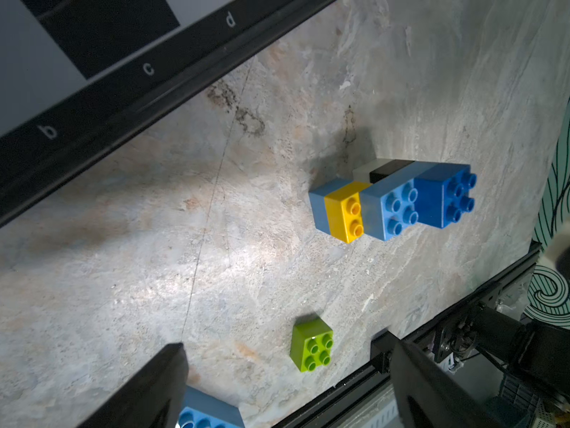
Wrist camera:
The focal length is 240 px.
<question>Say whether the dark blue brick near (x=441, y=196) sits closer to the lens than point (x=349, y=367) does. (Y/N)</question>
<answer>Y.</answer>
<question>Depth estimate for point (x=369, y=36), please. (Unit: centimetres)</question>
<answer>18.8</answer>
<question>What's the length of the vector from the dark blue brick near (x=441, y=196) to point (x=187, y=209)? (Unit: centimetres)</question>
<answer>15.9</answer>
